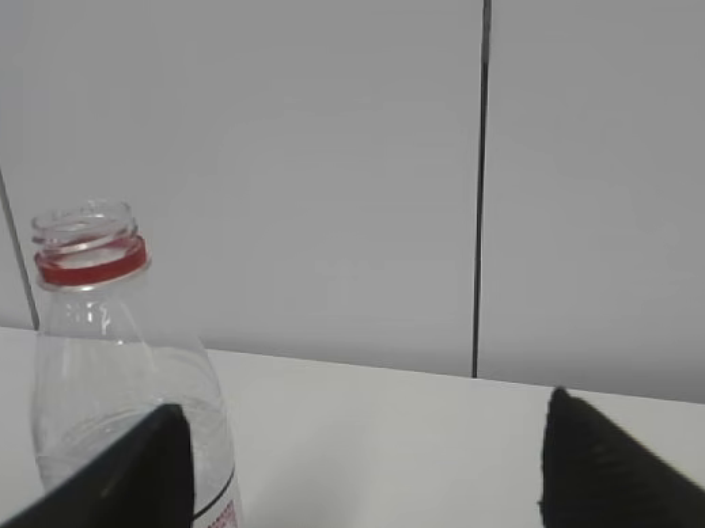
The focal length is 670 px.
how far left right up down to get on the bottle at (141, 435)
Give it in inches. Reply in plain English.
The gripper is lined up with the bottle at (141, 435) once it moves 1.4 inches to the left and 0.5 inches up.

